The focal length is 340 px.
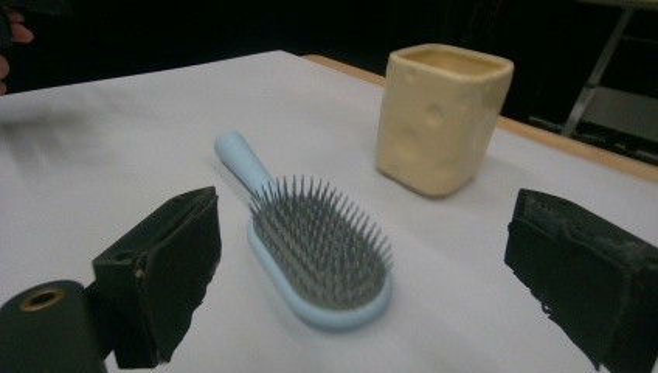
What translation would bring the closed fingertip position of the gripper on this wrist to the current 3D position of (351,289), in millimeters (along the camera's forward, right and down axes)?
(80, 4, 53)

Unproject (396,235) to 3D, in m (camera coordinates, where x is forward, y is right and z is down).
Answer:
(0.263, 0.053, 0.039)

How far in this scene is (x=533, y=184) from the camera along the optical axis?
0.33 meters

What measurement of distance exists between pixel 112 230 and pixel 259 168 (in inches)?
4.76

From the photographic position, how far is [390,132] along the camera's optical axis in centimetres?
29.9

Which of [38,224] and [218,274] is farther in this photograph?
[38,224]

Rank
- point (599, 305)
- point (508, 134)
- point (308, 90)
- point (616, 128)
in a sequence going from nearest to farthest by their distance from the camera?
point (599, 305) → point (508, 134) → point (308, 90) → point (616, 128)

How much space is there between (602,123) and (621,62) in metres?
0.25

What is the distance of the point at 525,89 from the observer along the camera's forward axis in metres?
1.66

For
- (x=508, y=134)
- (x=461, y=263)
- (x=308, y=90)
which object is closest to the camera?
(x=461, y=263)

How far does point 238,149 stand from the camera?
0.31m

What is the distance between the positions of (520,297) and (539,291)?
16.6 cm

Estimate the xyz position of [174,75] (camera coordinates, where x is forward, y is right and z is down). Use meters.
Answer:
(0.544, -0.249, -0.179)

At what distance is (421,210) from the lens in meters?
0.29

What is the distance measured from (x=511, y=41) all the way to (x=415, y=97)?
184.8 cm

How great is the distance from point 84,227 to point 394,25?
1512mm

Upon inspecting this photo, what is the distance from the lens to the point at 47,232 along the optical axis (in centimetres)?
24.5

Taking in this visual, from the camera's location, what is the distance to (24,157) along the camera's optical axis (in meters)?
0.33

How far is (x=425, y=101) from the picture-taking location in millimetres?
261

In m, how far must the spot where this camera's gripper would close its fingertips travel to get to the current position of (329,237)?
0.10

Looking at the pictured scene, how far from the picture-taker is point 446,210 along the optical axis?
29.2 centimetres

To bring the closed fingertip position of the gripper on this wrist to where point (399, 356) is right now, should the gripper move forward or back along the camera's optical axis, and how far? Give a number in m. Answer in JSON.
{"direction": "forward", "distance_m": 0.071}

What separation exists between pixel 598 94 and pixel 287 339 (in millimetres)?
1793

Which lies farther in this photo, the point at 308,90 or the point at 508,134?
the point at 308,90

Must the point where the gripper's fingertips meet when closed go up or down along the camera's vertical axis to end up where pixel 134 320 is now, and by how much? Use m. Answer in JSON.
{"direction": "down", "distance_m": 0.018}

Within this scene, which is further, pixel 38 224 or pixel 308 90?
pixel 308 90

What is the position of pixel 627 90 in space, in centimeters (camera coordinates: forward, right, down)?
(140.6, 125.6, -39.9)
